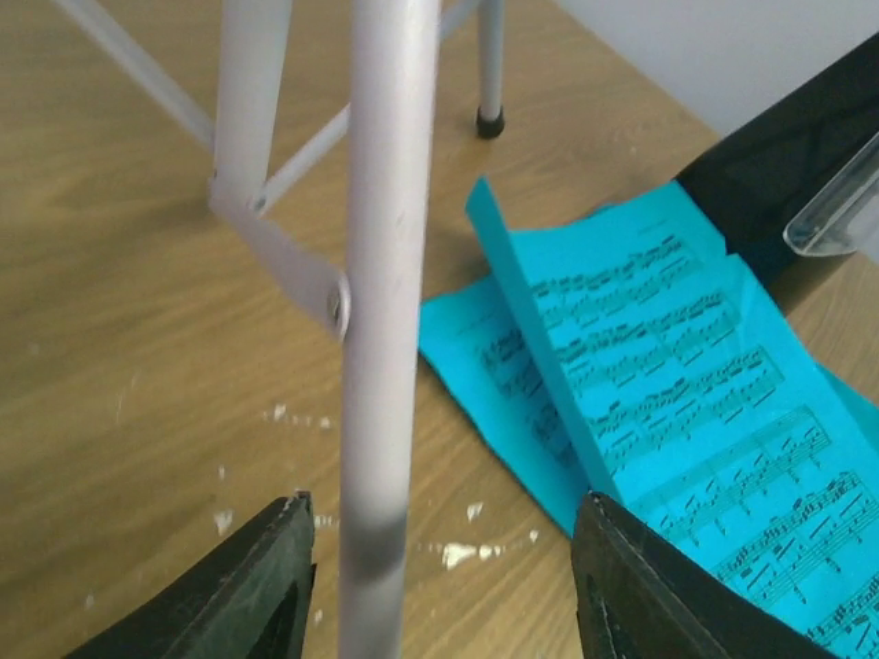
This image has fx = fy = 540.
Measured from the camera, the pole located at 394,41 is 7.6 centimeters away.
Compared with the fingertips, the pole located at 394,41 sits off to the side by 0.7 centimeters left.
In image space, the end effector points at the pole located at 394,41 after moving up.
